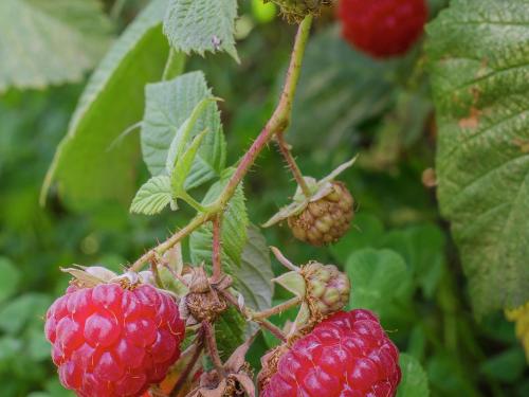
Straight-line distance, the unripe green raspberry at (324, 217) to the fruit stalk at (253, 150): 1.5 cm.
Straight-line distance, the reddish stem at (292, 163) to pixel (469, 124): 3.7 cm.
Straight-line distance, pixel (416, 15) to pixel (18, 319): 10.4 cm.
